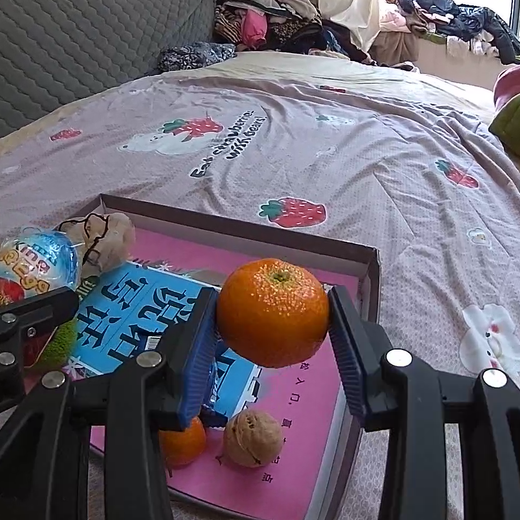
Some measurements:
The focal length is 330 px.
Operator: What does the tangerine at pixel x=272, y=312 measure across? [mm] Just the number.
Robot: 39
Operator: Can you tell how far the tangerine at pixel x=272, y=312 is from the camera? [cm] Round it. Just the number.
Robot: 10
